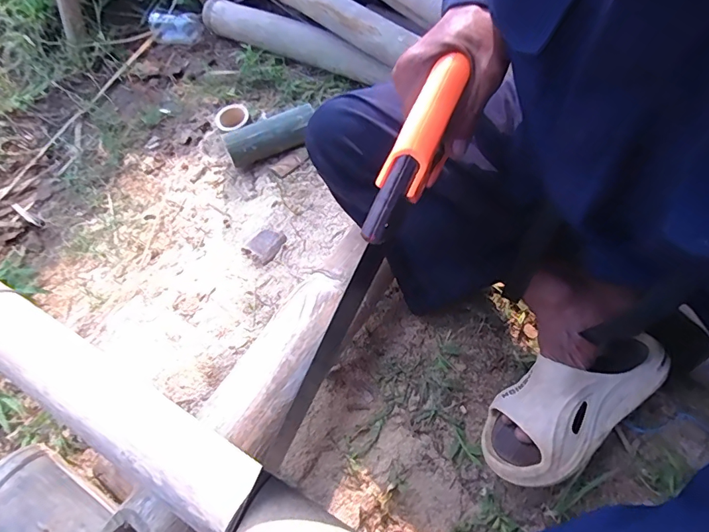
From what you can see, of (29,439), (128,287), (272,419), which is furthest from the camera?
(128,287)

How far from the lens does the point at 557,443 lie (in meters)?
0.475

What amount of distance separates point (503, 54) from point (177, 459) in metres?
0.405

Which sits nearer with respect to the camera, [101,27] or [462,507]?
[462,507]

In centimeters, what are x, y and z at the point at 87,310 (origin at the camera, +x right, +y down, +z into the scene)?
(-40.7, 6.7, 69.8)

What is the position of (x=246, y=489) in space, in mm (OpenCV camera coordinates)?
(-83, 174, 352)

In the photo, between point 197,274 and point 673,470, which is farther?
point 197,274

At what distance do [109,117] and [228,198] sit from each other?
0.331 metres

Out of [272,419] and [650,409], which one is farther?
[650,409]

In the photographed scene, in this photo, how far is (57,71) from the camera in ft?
2.984

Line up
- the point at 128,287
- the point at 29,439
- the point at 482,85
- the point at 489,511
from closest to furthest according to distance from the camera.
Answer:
the point at 482,85
the point at 489,511
the point at 29,439
the point at 128,287

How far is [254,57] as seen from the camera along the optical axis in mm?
870

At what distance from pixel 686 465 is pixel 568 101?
0.532 metres

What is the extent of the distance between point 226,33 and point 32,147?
43.0 cm

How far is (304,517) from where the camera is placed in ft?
1.136

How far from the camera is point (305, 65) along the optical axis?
2.935 ft

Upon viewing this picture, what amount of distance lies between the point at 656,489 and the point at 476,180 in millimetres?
432

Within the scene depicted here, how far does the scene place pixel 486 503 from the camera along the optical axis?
526 millimetres

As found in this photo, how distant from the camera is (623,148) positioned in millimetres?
241

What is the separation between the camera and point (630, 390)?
503mm

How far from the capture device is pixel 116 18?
963mm

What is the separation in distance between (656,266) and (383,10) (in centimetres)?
80.6

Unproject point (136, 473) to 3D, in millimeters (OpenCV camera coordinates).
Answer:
(-175, 167, 367)
